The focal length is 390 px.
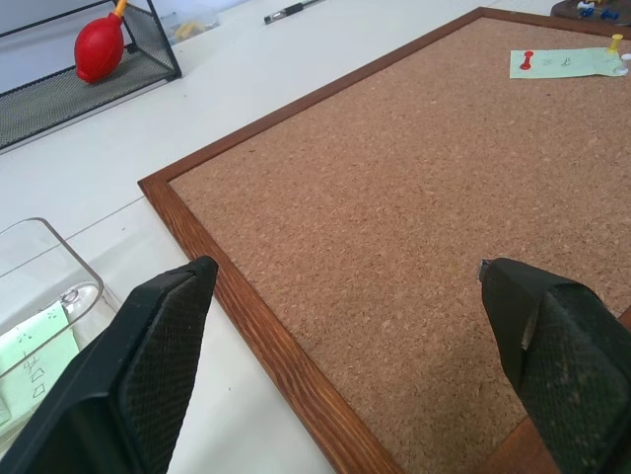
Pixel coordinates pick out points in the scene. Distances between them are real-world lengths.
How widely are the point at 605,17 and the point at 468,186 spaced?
10.69 inches

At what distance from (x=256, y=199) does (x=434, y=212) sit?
0.363 ft

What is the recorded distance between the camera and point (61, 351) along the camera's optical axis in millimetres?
168

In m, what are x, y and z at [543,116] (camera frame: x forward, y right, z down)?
(0.259, 0.154, -0.084)

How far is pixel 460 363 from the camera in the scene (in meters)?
0.15

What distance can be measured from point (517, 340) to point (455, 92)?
268mm

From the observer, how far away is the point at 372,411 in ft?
0.48

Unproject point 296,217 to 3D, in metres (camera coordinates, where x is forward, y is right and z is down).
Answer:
(0.234, -0.011, -0.013)

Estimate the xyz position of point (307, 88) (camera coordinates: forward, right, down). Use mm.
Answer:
(362, -7, -142)

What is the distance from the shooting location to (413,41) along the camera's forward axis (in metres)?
0.38

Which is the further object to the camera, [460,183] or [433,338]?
[460,183]

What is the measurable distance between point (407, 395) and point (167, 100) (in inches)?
15.12

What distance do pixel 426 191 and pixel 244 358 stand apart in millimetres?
138

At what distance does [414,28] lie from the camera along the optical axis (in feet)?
1.37

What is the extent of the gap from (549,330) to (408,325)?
0.329 feet

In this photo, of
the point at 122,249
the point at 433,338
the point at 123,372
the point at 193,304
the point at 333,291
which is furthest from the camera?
the point at 122,249

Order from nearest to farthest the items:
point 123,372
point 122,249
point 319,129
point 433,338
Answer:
point 123,372 < point 433,338 < point 122,249 < point 319,129

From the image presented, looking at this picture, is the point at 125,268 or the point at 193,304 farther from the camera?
the point at 125,268

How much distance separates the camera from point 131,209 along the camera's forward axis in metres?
0.28

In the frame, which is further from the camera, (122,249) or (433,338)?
(122,249)

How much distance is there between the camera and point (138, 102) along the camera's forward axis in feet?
1.37

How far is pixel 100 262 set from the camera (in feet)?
0.80

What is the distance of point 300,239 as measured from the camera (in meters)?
0.22
